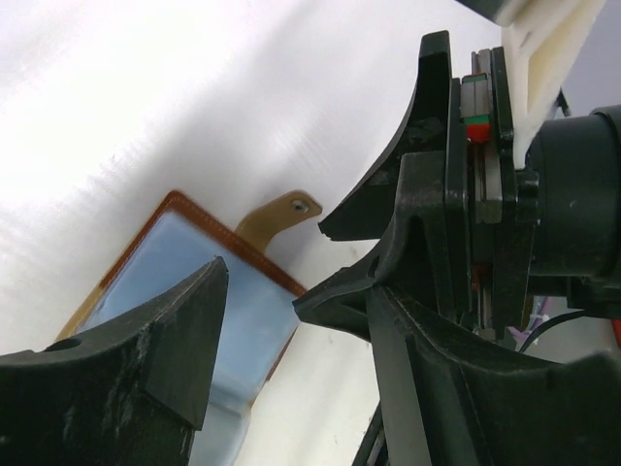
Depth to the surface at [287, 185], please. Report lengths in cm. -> 23.2 centimetres
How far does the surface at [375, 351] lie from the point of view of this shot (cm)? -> 13.2 centimetres
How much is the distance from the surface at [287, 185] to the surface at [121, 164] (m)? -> 0.093 metres
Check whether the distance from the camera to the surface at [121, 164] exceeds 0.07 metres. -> yes
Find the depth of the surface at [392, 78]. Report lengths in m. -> 0.301 metres
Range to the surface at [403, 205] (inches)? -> 3.9 inches
